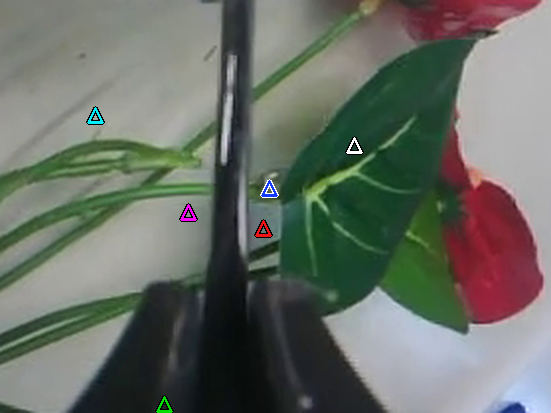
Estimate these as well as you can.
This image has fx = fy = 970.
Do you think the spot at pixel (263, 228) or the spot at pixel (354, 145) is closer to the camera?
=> the spot at pixel (354, 145)
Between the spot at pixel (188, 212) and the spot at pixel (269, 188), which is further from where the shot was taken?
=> the spot at pixel (188, 212)
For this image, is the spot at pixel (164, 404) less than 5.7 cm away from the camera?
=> no
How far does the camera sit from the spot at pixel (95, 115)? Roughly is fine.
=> ~25 cm
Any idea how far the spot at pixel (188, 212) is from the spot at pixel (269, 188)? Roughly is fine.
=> ~7 cm
